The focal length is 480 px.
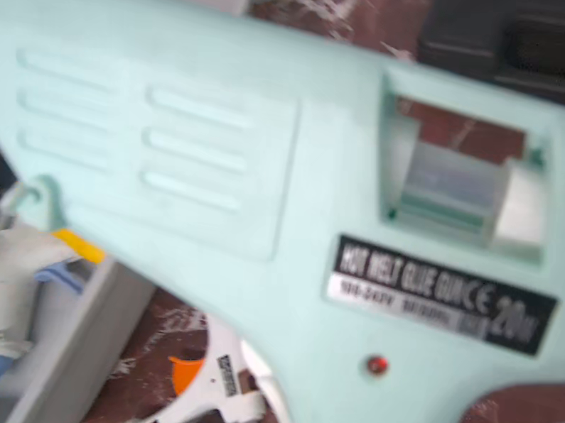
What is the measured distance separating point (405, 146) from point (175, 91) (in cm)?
3.1

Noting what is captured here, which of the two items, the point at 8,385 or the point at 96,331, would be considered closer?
the point at 96,331

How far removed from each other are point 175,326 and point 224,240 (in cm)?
37.6

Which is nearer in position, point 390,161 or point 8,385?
point 390,161

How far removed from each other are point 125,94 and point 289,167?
24 millimetres

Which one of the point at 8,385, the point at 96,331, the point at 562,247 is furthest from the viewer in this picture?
the point at 8,385

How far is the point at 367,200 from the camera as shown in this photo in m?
0.061

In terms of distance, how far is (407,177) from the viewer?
64 millimetres

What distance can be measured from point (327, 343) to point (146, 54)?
0.043 m

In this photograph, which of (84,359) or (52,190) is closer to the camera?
(52,190)

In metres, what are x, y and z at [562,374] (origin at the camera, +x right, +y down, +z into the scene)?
(0.038, 0.020, 0.058)

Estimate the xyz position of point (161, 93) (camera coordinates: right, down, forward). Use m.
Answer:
(-0.015, -0.014, 0.067)

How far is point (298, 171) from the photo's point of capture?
2.50 inches

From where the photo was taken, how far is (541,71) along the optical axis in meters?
0.365

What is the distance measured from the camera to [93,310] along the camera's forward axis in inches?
13.93

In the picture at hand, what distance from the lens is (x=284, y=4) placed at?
54.1 cm

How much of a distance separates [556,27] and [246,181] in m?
0.383

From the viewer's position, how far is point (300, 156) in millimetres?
63

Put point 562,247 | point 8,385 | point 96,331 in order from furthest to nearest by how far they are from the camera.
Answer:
1. point 8,385
2. point 96,331
3. point 562,247

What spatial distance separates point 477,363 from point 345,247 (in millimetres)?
23

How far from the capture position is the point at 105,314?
37.5 cm

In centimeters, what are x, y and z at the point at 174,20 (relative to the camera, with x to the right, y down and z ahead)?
(-1.3, -2.3, 6.8)

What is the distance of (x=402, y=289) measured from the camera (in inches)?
2.44
